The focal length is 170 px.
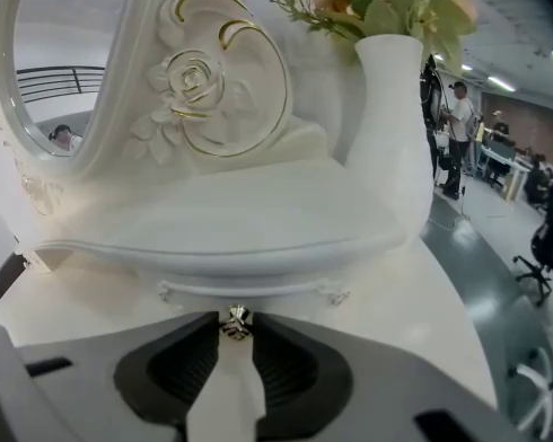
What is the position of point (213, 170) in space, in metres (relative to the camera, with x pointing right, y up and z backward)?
(-0.071, 0.059, -0.184)

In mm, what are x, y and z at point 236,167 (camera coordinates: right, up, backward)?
(-43, 60, -182)

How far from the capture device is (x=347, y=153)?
17.5cm

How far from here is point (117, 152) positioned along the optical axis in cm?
16.3

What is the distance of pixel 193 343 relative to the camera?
6.8cm

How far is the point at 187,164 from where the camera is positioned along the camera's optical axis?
0.592 feet

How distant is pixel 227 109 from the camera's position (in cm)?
14.9

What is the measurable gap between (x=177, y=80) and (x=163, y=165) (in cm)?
10.2

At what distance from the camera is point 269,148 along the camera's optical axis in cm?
17.4

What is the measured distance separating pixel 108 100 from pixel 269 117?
0.629ft

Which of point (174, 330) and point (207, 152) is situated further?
point (207, 152)

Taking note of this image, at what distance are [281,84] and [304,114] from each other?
0.038 meters

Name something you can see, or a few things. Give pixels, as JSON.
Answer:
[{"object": "drawer", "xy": [257, 288]}, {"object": "raised tier", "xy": [257, 220]}]

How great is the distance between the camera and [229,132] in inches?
6.38

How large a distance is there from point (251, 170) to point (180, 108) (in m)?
0.100

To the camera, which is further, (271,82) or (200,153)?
(200,153)

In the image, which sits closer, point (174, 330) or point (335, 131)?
point (174, 330)

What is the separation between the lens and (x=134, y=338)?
4.9 centimetres
